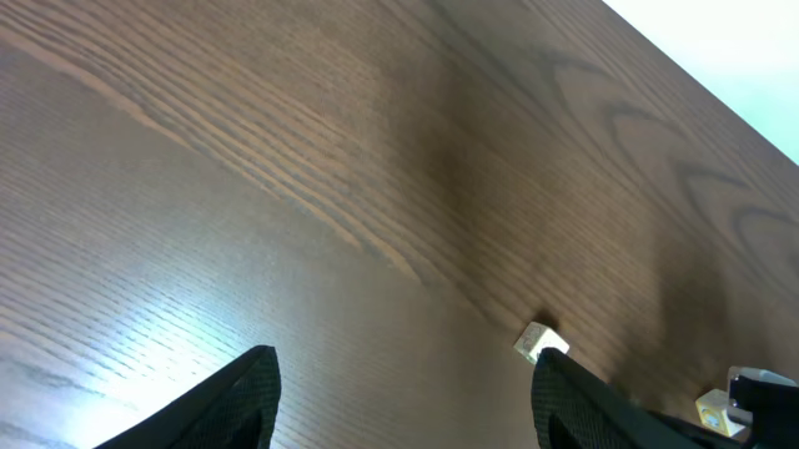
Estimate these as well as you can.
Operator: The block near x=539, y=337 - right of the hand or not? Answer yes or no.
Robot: Yes
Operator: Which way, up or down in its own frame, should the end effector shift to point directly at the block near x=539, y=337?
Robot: Down
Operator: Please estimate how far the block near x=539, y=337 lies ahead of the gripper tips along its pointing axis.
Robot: 21 cm
